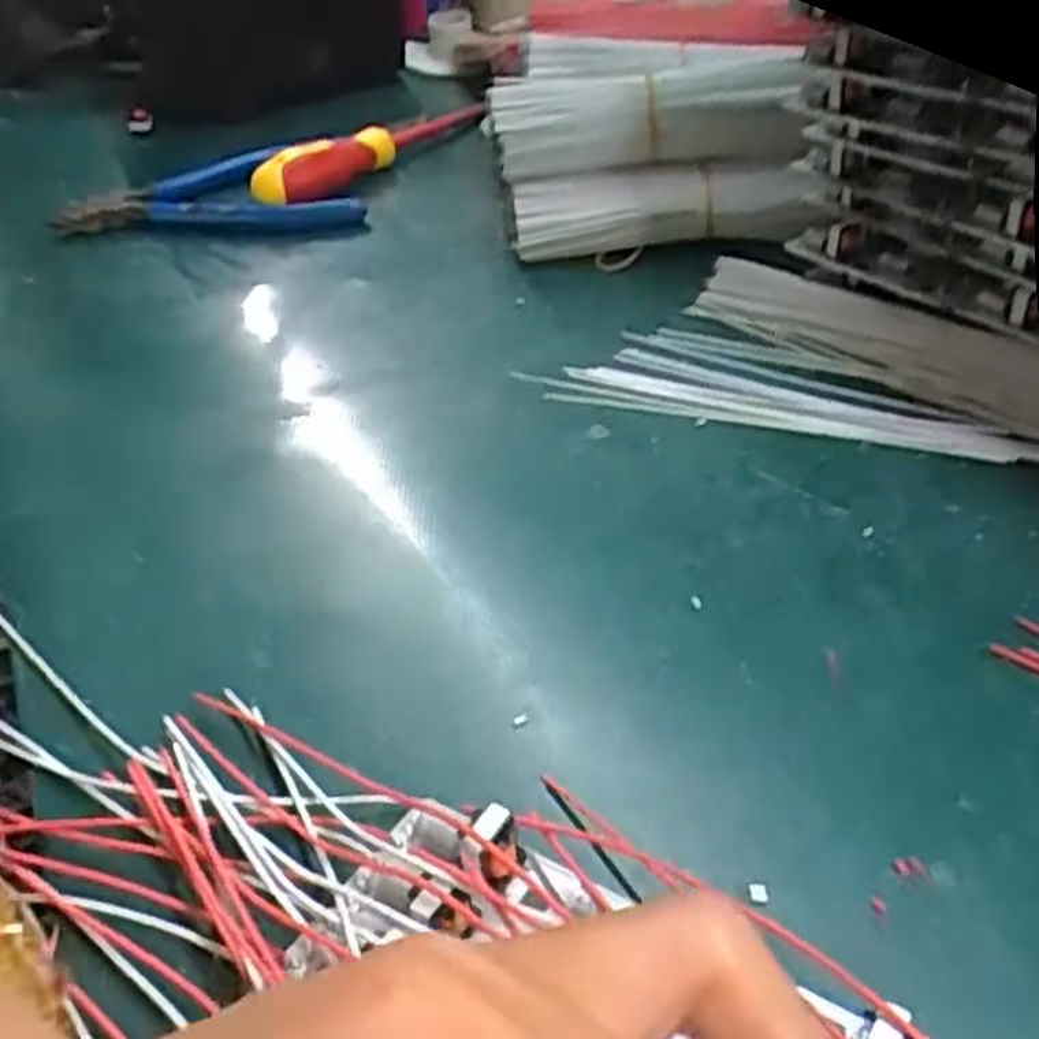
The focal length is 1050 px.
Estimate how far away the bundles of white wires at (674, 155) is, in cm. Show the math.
Endpoints: (500, 174), (808, 143)
Physical span ≈ 12.1 cm
Span in pixels = √((808 − 500)² + (174 − 143)²) = 310 px
Distance from the camera = focal length × physical span ÷ span in pixels = 1050 × 12.1 ÷ 310 = 41.0 cm
